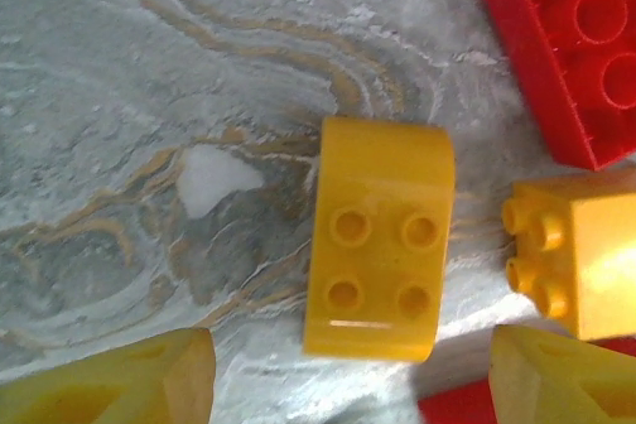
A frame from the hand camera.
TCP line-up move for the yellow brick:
0.7 centimeters right, 0.8 centimeters up
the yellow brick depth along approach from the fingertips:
2.7 centimeters
